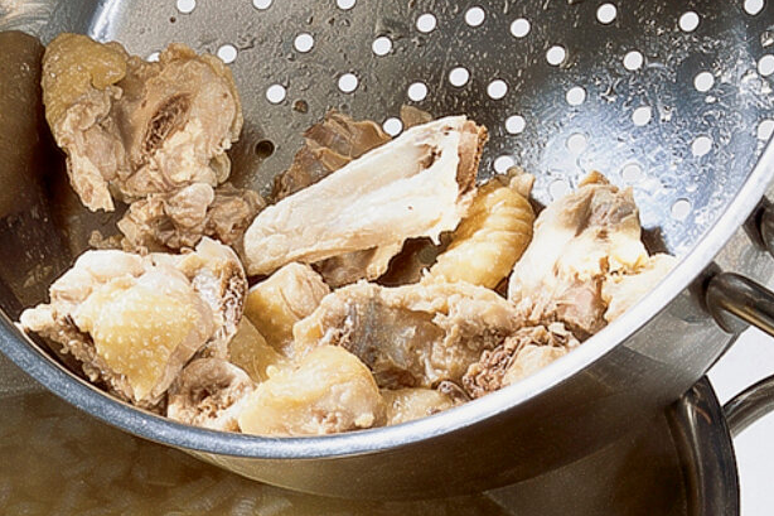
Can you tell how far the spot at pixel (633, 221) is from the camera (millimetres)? 641mm
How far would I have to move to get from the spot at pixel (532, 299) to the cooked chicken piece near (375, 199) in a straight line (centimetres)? 4.9cm
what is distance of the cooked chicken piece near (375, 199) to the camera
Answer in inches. 26.5in
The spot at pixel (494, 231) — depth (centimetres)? 66.7cm
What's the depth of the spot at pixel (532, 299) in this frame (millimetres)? 649mm
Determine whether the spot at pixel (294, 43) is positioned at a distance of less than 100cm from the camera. Yes
